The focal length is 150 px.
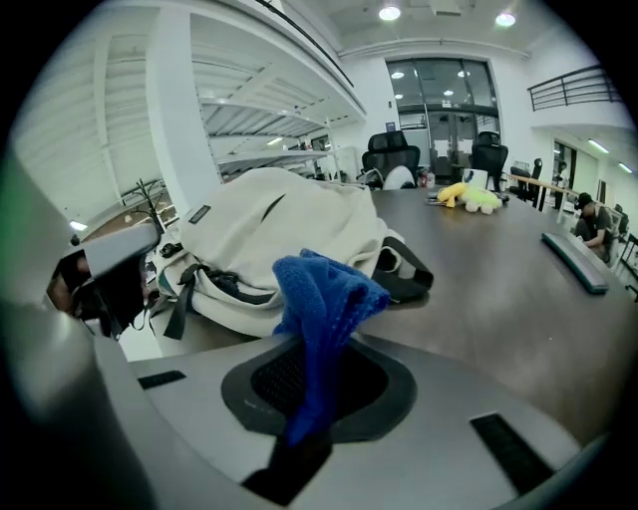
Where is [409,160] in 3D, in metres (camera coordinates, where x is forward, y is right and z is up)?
(0.992, 0.691, 0.766)

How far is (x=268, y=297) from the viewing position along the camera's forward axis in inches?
5.44

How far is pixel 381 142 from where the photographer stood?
106.6 centimetres

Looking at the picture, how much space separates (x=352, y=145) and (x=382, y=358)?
5.908m

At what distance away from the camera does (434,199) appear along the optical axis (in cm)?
38.7

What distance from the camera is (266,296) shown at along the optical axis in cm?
13.9

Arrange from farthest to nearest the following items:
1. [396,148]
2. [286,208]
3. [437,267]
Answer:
[396,148] > [286,208] > [437,267]

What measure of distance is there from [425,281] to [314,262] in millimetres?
122

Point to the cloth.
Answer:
(325, 295)

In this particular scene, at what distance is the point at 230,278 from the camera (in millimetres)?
161

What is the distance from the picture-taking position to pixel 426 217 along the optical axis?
29.7cm

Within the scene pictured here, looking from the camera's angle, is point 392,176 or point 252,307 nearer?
point 252,307

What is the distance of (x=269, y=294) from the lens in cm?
14.2

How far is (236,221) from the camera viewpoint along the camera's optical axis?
0.211m

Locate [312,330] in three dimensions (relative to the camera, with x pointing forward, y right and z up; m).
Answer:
(0.084, -0.006, -0.044)

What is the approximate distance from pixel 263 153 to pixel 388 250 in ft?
4.074

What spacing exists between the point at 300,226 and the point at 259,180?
0.176 m
